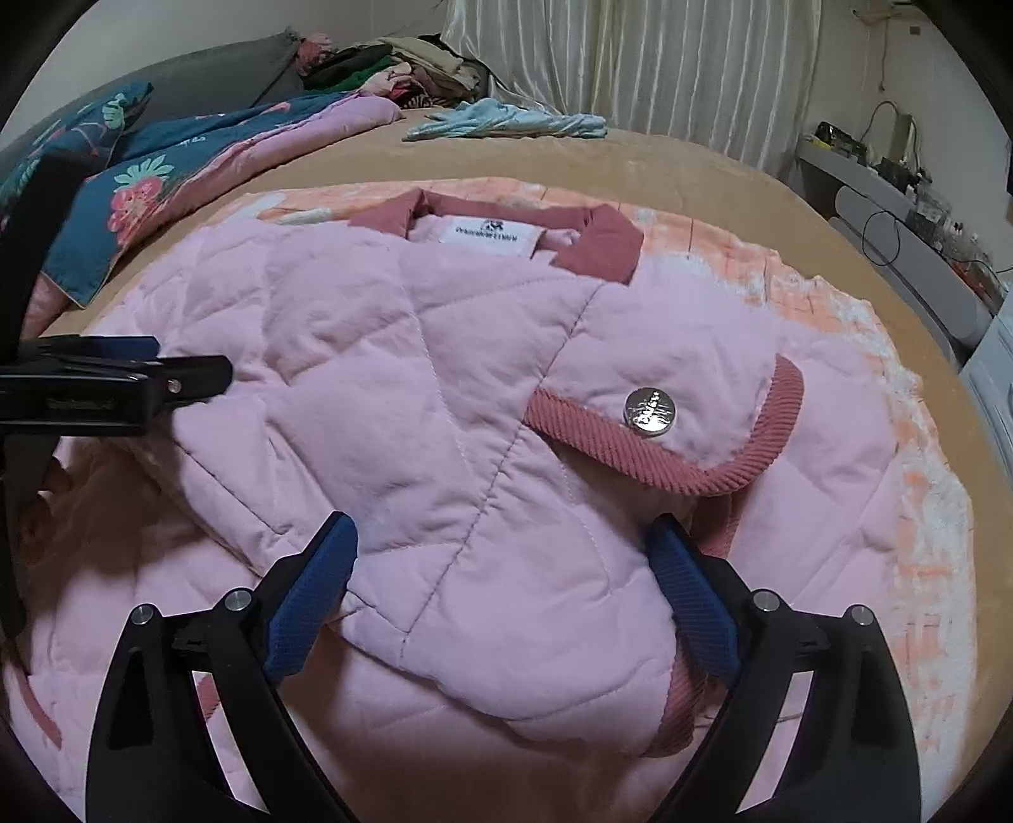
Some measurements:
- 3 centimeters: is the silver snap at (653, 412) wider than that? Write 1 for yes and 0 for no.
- 0
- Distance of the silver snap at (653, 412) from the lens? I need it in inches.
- Roughly 3.9 inches
